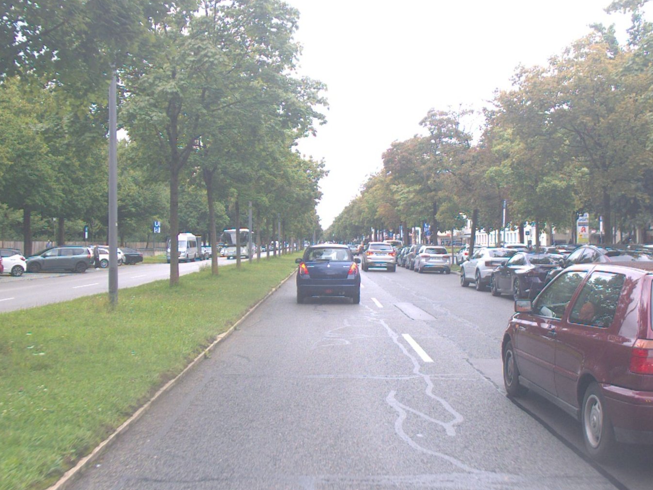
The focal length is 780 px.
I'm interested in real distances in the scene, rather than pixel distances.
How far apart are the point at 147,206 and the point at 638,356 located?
7778 centimetres

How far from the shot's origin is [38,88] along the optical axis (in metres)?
10.6

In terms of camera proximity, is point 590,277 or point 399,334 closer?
point 590,277

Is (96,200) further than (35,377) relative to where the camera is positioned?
Yes

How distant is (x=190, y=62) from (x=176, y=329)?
7.95 meters

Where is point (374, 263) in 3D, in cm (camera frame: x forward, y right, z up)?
(4447, 273, -102)

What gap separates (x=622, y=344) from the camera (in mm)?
5459

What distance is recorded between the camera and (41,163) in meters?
52.4

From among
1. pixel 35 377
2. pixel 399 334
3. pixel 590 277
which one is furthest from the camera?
pixel 399 334

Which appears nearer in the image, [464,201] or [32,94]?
[32,94]

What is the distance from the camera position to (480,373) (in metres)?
9.41

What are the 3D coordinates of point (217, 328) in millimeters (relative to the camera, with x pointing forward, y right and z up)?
(12888, -1787, -1301)

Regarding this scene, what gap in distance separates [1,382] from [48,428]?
2.36 meters

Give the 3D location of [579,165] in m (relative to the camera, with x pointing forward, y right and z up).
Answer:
(24.14, 7.89, 2.35)

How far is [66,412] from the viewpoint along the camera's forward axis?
607 cm

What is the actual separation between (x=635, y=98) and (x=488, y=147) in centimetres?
1736

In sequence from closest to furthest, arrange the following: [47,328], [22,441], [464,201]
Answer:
[22,441], [47,328], [464,201]

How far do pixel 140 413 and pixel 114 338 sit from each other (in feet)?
13.9

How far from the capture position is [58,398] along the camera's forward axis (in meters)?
6.54

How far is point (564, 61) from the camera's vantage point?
2274 cm

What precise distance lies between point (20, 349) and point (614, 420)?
6.69 meters

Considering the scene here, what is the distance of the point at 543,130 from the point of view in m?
23.8

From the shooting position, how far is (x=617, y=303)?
588 cm
